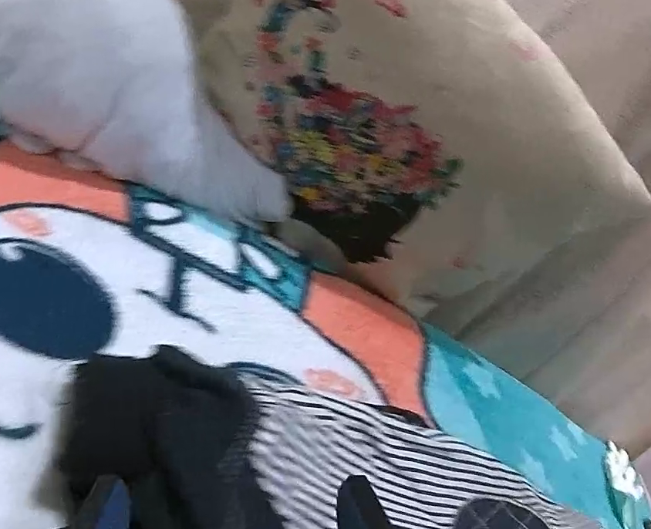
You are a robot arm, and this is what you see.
How far from the camera would you say the surface at column 502, row 456 is?
[A] 20.9 cm
[B] 39.2 cm
B
What's farther from the viewpoint: the surface at column 73, row 459 or the surface at column 443, row 115?
[A] the surface at column 443, row 115
[B] the surface at column 73, row 459
A
Tell me the distance from the viewpoint to the surface at column 211, row 495.
[A] 8.4 cm
[B] 4.6 cm
[C] 15.2 cm
[D] 2.6 cm
C
